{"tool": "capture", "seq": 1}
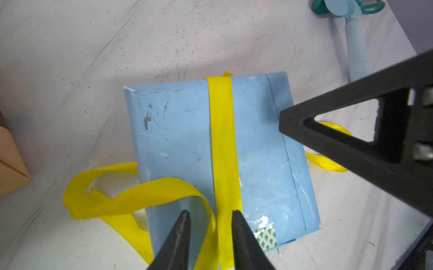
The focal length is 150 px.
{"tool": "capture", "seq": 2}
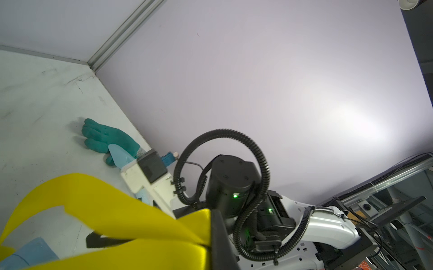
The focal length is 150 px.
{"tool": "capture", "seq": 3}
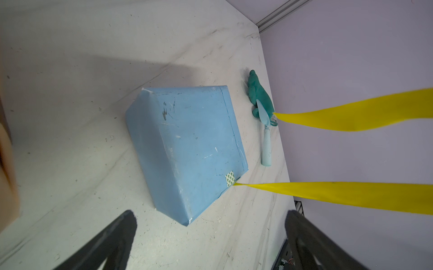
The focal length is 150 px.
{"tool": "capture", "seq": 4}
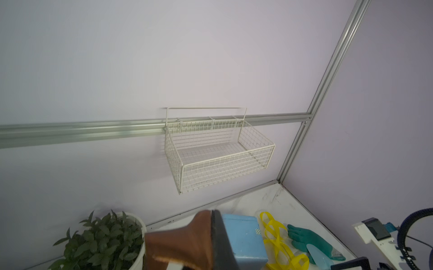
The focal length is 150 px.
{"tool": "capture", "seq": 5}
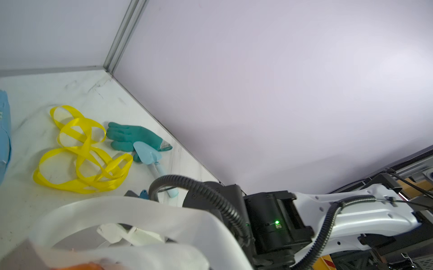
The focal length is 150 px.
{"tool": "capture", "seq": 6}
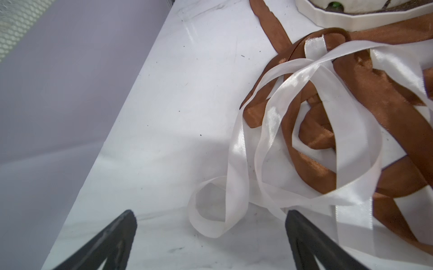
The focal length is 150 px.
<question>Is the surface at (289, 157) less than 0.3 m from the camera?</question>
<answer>yes</answer>
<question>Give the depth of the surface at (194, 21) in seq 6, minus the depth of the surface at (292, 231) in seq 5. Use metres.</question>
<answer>0.092</answer>
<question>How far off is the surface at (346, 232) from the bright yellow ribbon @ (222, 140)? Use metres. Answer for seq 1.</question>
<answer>0.253</answer>
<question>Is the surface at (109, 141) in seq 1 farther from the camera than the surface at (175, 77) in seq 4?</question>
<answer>no</answer>
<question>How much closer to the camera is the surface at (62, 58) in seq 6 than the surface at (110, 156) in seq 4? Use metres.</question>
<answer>0.188</answer>
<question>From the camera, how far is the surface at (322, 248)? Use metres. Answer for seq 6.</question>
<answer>0.069</answer>
